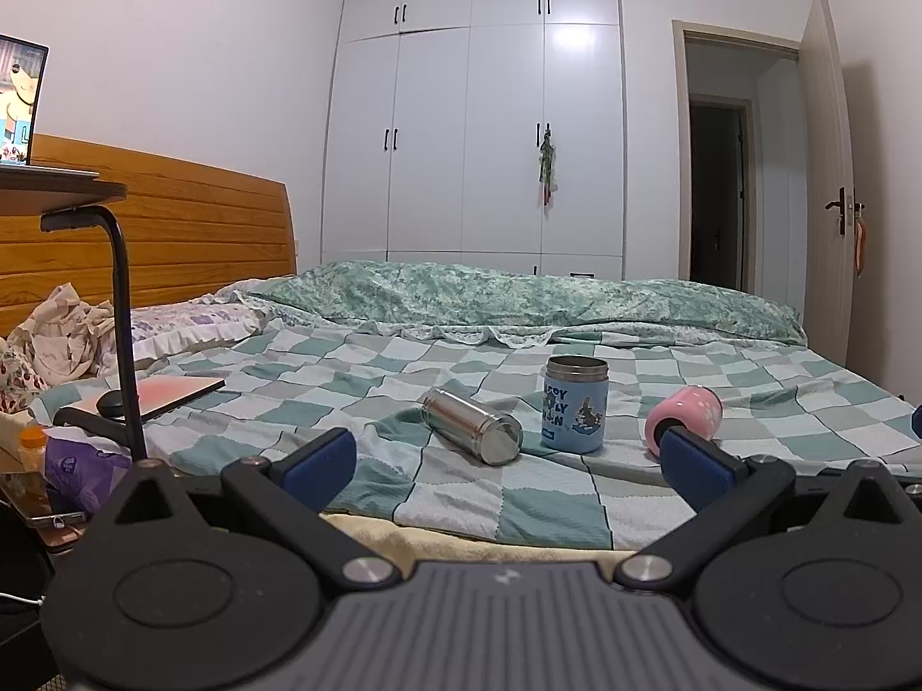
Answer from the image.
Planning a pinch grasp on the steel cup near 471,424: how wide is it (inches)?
2 in
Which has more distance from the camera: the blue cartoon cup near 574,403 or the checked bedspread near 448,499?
the blue cartoon cup
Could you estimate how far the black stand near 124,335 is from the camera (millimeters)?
315 mm
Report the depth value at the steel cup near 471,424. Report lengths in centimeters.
54 cm
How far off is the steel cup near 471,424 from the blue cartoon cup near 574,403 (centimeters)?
12 cm
